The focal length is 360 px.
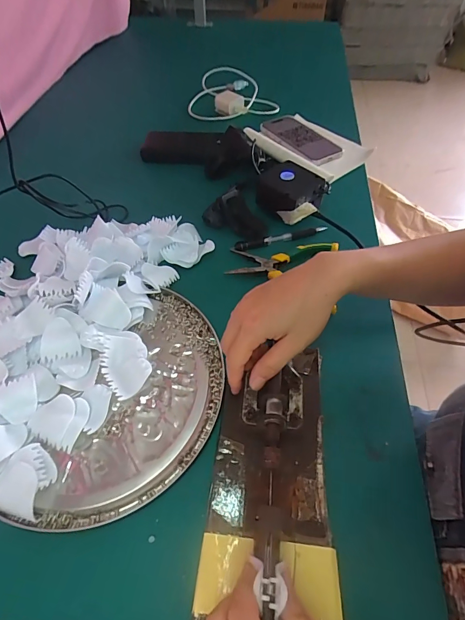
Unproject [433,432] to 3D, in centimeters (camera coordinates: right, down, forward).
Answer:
(19.1, 11.6, 35.0)

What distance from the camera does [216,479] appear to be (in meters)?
0.329

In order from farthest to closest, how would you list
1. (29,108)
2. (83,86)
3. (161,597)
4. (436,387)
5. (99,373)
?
1. (436,387)
2. (83,86)
3. (29,108)
4. (99,373)
5. (161,597)

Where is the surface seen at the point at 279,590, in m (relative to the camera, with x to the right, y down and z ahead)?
(0.031, 0.186, 0.248)

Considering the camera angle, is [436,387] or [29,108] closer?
[29,108]

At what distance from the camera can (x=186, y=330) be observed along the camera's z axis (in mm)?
420

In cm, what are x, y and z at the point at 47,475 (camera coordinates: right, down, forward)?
(-16.3, 14.5, 32.0)

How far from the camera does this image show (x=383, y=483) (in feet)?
1.096

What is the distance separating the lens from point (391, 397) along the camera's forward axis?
0.378 m

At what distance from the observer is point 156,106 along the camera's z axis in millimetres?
999

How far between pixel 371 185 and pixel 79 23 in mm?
1184

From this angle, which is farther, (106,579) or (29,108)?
(29,108)

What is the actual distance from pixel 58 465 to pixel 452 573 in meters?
0.337

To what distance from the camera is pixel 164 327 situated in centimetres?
42.3

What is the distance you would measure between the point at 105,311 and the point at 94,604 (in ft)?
0.838

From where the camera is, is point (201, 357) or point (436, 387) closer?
point (201, 357)

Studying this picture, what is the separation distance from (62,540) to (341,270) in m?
0.325

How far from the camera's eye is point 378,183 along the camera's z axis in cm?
150.1

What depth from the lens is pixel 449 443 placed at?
31.5 centimetres

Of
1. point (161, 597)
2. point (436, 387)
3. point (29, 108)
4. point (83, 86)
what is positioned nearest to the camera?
point (161, 597)

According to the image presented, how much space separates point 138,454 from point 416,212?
1461 mm

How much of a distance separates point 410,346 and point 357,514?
0.979 meters

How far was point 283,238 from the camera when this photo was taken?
517 mm
